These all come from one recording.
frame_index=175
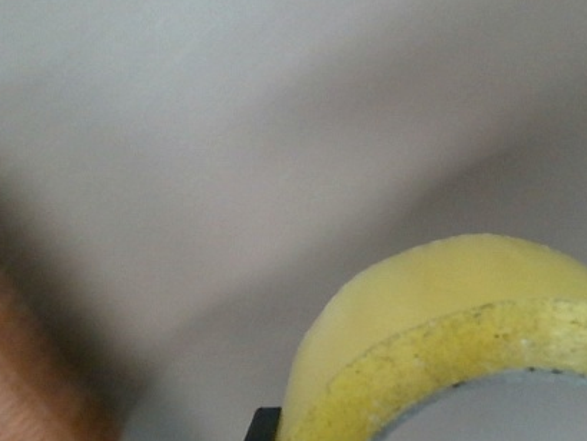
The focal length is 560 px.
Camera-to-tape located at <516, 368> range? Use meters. Estimated at 0.105 m.
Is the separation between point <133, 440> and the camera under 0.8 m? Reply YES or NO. YES
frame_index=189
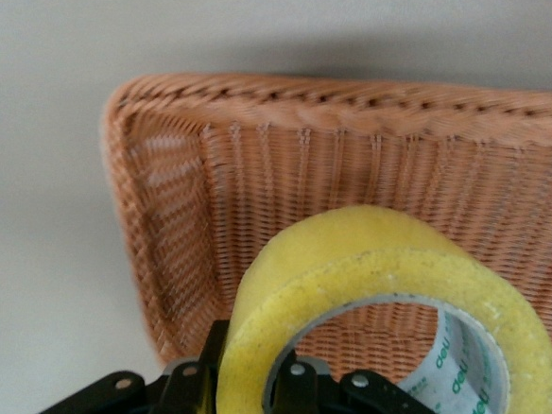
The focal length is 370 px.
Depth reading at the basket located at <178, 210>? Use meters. 0.253 m from the camera.
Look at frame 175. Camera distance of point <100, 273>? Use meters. The depth is 0.297 m.
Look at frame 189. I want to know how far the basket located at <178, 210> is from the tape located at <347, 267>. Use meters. approx 0.172 m
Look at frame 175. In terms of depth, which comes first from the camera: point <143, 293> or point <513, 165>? Point <513, 165> is closer to the camera.
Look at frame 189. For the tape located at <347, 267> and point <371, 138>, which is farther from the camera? Point <371, 138> is deeper.
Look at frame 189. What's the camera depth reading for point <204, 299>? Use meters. Roughly 0.308 m from the viewpoint.
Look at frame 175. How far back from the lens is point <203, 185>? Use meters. Point <203, 185> sits about 0.280 m away.
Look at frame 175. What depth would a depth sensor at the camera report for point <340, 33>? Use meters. Roughly 0.249 m.
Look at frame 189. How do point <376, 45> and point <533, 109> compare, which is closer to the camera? Point <533, 109>.
